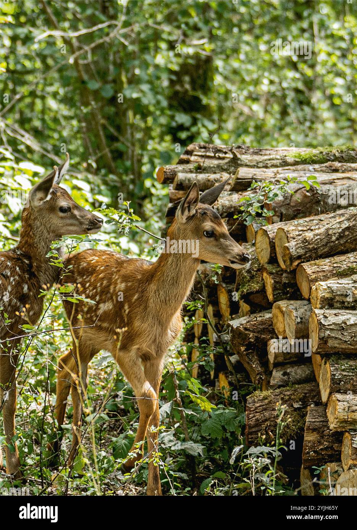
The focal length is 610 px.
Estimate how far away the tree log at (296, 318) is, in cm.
488.3
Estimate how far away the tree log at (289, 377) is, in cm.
504.3
